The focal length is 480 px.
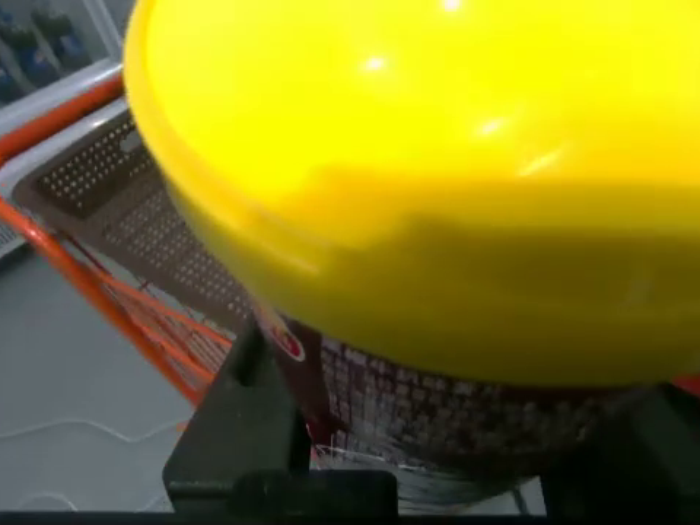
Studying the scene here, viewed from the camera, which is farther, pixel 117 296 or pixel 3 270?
pixel 3 270

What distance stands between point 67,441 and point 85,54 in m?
1.112

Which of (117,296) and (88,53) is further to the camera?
(88,53)

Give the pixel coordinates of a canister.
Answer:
(493, 219)

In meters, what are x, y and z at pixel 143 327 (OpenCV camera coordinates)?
(-0.226, 0.071, 0.535)

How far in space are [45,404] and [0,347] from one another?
0.262 metres

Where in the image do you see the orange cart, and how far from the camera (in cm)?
(69,250), 52.2 cm

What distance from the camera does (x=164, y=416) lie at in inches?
47.17

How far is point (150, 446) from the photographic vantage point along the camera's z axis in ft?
3.790

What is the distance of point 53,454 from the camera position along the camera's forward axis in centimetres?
117.5

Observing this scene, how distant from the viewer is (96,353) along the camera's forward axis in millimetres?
1331

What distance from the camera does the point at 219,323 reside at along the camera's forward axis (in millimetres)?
428

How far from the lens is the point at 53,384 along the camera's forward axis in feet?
4.237

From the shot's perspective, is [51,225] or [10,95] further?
[10,95]

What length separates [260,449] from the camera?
0.076 m

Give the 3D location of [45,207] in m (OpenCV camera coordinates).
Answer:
(-0.330, -0.059, 0.535)

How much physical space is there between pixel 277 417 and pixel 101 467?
1287 millimetres

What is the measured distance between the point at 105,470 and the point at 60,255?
2.741 feet

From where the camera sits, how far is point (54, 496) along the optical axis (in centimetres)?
111.4
